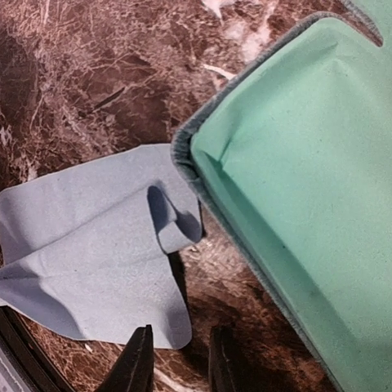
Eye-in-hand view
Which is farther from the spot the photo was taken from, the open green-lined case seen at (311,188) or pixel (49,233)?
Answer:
Pixel (49,233), by depth.
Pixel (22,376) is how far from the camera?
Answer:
15.2 centimeters or so.
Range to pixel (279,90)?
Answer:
I'd say 8.0 centimeters.
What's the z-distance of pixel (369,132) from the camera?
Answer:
It's about 7.2 centimeters away.
